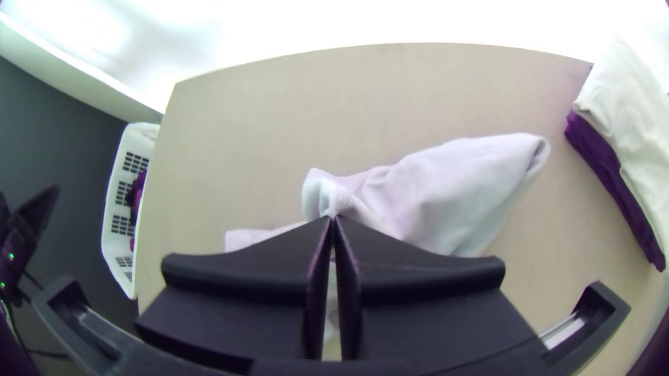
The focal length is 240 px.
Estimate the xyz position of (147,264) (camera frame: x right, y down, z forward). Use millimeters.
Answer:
(-474, 215, 465)

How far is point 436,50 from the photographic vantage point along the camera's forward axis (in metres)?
0.291

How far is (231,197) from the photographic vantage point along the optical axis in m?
0.378

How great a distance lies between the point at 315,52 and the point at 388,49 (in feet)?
0.420

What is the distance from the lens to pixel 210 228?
38.7 centimetres

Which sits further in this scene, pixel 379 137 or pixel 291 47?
pixel 291 47

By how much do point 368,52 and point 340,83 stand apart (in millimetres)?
70

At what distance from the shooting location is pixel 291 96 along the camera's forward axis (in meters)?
0.368

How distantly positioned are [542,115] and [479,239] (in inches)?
7.68

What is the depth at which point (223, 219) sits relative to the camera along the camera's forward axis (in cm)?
37.8

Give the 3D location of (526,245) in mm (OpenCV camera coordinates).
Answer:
(224, 76, 216)

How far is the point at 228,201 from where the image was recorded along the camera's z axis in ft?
1.247

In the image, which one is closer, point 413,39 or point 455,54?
point 455,54

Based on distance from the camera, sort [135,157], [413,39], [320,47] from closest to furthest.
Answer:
[413,39] < [320,47] < [135,157]

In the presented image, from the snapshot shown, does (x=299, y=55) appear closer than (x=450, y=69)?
No

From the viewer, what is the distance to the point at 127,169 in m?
0.724

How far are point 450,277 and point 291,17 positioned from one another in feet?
1.491

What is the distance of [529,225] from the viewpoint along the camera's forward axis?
0.218 meters

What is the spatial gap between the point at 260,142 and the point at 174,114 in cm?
33.4

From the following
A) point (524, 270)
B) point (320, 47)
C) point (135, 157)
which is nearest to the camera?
point (524, 270)

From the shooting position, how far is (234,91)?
1.396 feet

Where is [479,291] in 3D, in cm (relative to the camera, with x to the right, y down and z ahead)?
(3.0, 2.2, 4.1)

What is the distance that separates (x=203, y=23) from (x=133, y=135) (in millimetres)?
654
